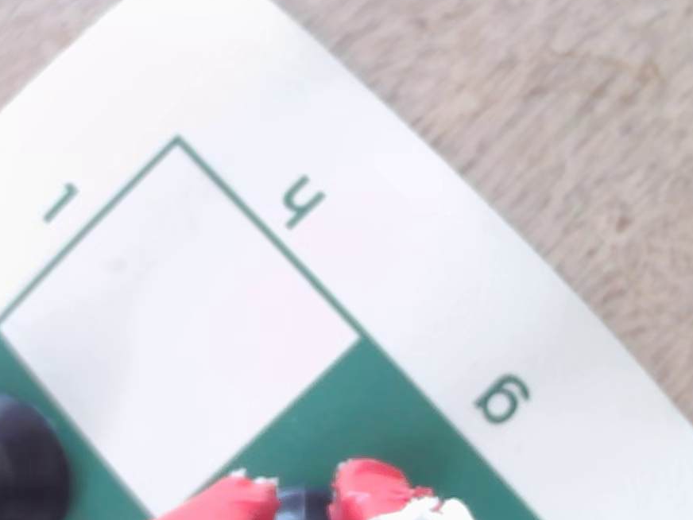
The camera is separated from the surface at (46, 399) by 131 millimetres.
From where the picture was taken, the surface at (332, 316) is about 128 millimetres away.
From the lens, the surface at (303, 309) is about 128 millimetres away.
